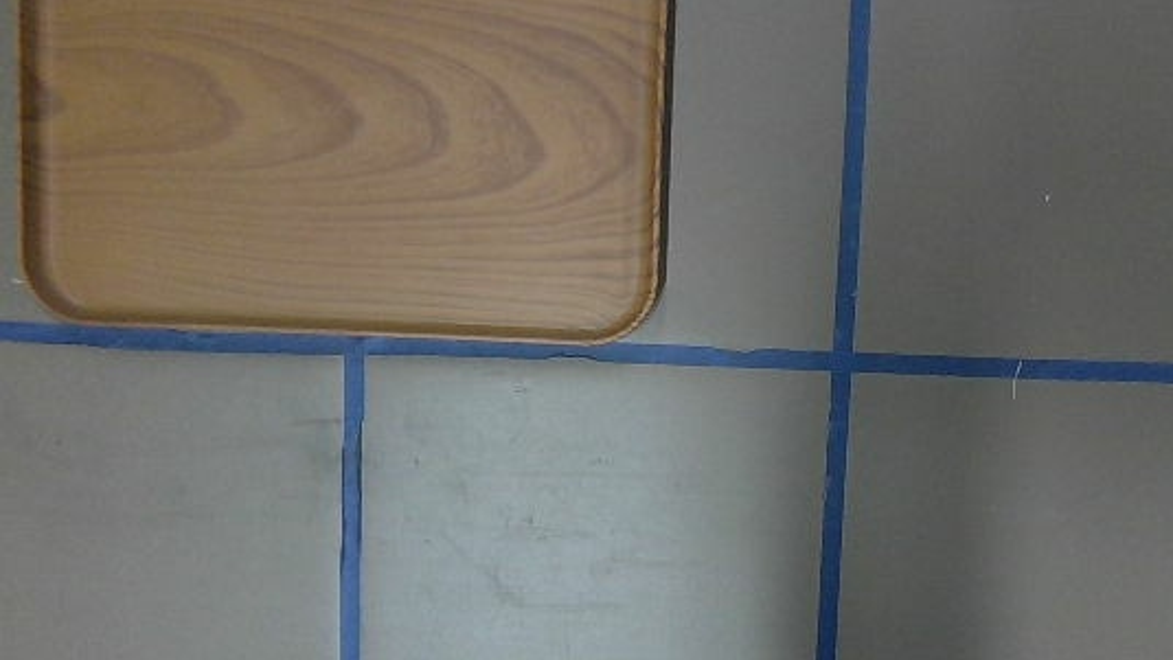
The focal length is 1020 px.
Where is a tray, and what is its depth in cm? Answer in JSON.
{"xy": [319, 110], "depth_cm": 48.8}
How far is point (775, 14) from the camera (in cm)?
48.6
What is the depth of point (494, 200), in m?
0.49
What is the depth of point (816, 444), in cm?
50.7
